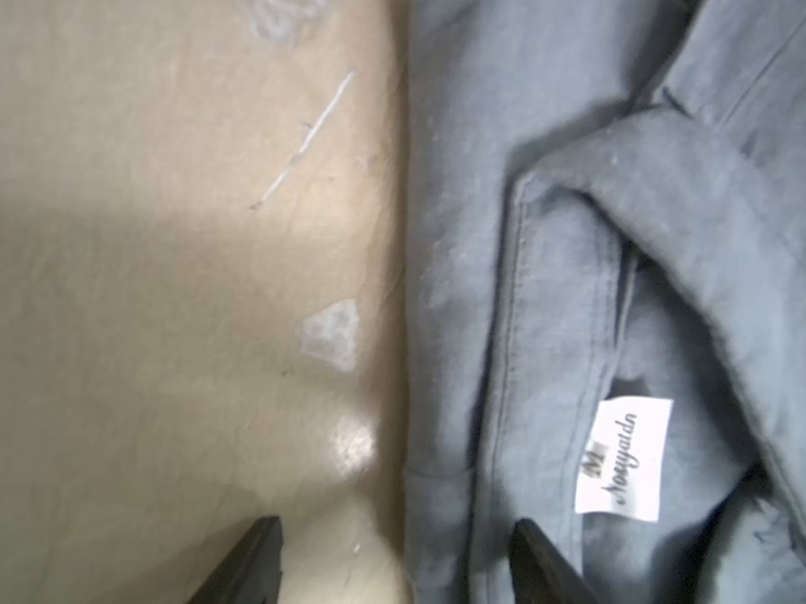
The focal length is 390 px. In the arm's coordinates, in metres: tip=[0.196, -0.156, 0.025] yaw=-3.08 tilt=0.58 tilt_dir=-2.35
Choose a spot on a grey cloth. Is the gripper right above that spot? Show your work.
Grey cloth: at (691, 186)
Going straight down, the gripper lands at: (365, 507)
Gap right in the image ≈ 0.058 m
Gap up in the image ≈ 0.079 m
Image right, in the arm's axes = (cos(yaw), sin(yaw)) = (cos(-3.08), sin(-3.08)) = (-0.998, -0.062)
Image up, in the arm's axes = (-sin(yaw), cos(yaw)) = (0.062, -0.998)
Move = gap right * image right + gap up * image up = 0.058 * (-0.998, -0.062) + 0.079 * (0.062, -0.998) = (-0.053, -0.082) m
Goal = tip + move = (0.196, -0.156) + (-0.053, -0.082) = (0.143, -0.238) m
Length of the move = sqrt((-0.053)^2 + (-0.082)^2) = 0.098 m
Lined up (within 0.02 m)? 0.098 >= 0.02, so no
